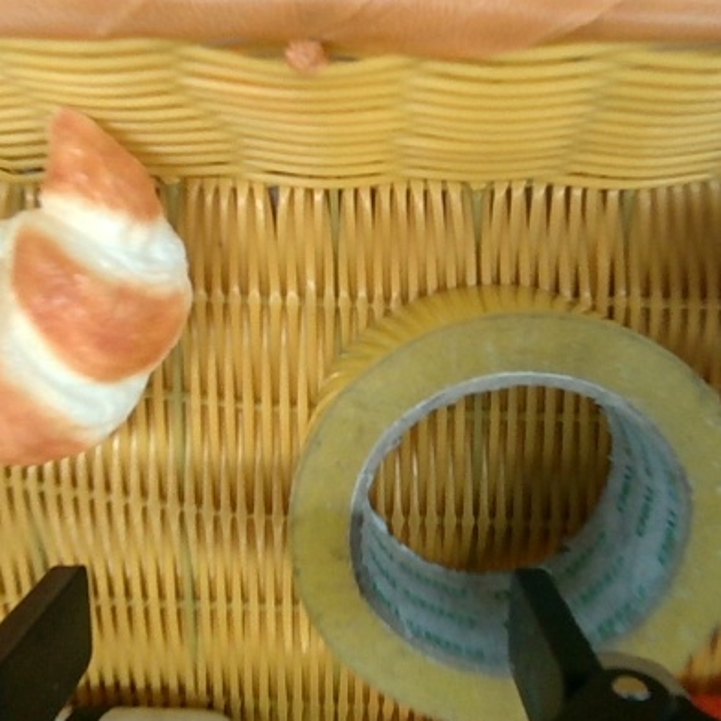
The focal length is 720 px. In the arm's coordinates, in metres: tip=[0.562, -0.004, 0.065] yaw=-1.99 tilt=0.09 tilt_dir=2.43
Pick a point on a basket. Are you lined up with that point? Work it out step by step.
Basket: at (365, 148)
Spot straight below the gripper: (304, 581)
Gap right in the picture ≈ 0.018 m
Gap up in the picture ≈ 0.107 m
Picture right, in the arm's axes = (cos(yaw), sin(yaw)) = (cos(-1.99), sin(-1.99)) = (-0.407, -0.913)
Picture up, in the arm's axes = (-sin(yaw), cos(yaw)) = (0.913, -0.407)
Move = gap right × picture right + gap up × picture up = 0.018 × (-0.407, -0.913) + 0.107 × (0.913, -0.407) = (0.090, -0.060) m
Goal = tip + move = (0.562, -0.004) + (0.090, -0.060) = (0.652, -0.064) m
Length of the move = √(0.090² + (-0.060)²) = 0.108 m
Lined up (within 0.02 m)? 0.108 ≥ 0.02, so no
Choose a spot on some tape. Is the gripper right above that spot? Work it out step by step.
Tape: at (652, 571)
Spot straight below the gripper: (304, 581)
Gap right in the picture ≈ 0.090 m
Gap up in the picture ≈ -0.004 m
Picture right, in the arm's axes = (cos(yaw), sin(yaw)) = (cos(-1.99), sin(-1.99)) = (-0.407, -0.913)
Picture up, in the arm's axes = (-sin(yaw), cos(yaw)) = (0.913, -0.407)
Move = gap right × picture right + gap up × picture up = 0.090 × (-0.407, -0.913) + (-0.004) × (0.913, -0.407) = (-0.040, -0.081) m
Goal = tip + move = (0.562, -0.004) + (-0.040, -0.081) = (0.522, -0.085) m
Length of the move = √((-0.040)² + (-0.081)²) = 0.090 m
Lined up (within 0.02 m)? 0.090 ≥ 0.02, so no
